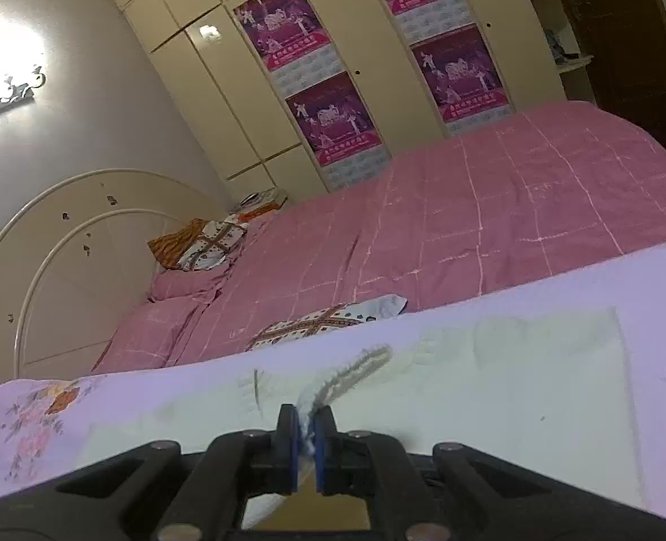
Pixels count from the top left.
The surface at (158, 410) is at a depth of 0.37 meters.
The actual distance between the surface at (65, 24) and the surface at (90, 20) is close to 0.21 meters.
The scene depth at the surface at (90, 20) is 1.77 meters.
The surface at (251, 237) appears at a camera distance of 1.94 meters.
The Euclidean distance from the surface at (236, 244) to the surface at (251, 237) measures 0.09 meters.
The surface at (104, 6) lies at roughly 1.89 meters from the camera.
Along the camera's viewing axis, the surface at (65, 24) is 1.59 meters out.
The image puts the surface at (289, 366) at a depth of 0.34 meters.
